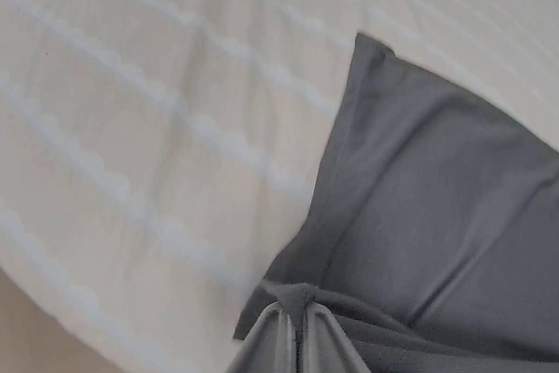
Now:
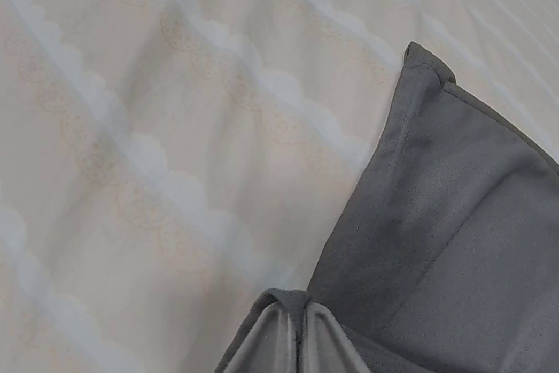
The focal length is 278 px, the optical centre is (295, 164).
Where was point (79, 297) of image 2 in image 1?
[176, 215]
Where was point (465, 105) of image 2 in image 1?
[403, 67]
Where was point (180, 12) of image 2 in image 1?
[202, 34]
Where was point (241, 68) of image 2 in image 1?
[251, 65]
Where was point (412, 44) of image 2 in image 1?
[359, 33]
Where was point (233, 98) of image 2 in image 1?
[250, 84]
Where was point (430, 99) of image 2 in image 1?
[375, 66]
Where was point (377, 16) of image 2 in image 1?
[334, 16]
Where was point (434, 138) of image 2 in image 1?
[381, 91]
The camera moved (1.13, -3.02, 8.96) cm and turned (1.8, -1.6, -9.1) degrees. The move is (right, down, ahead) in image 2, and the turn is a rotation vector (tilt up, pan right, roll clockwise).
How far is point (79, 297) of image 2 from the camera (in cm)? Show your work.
Match in image 1: (176, 215)
Lens distortion: too large to triangulate
Depth ≈ 9.6 cm
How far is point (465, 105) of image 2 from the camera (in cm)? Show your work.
Match in image 1: (403, 67)
Lens distortion: too large to triangulate
Depth ≈ 17.3 cm
